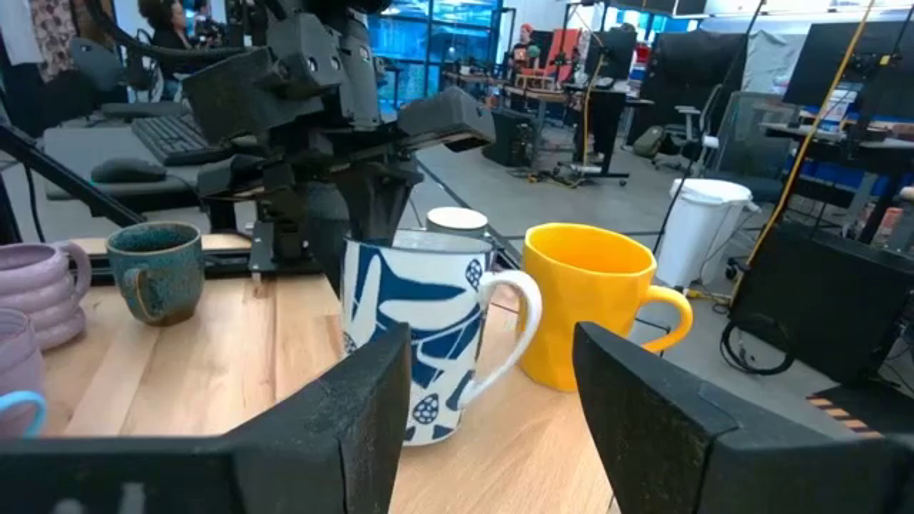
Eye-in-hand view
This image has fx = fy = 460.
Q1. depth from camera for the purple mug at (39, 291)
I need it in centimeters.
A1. around 49.4 cm

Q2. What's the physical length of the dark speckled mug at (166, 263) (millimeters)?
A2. around 130 mm

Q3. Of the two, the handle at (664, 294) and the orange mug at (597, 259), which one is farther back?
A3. the orange mug

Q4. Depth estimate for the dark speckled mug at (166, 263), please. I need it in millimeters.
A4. around 534 mm

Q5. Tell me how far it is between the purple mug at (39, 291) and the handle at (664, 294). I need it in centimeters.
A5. around 61.6 cm

